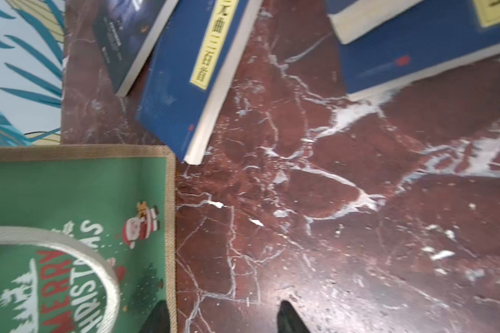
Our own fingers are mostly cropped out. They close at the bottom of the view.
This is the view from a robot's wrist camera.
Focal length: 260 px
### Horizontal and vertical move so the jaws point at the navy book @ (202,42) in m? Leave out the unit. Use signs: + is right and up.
(-0.023, 0.074)

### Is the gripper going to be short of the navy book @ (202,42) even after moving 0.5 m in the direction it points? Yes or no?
no

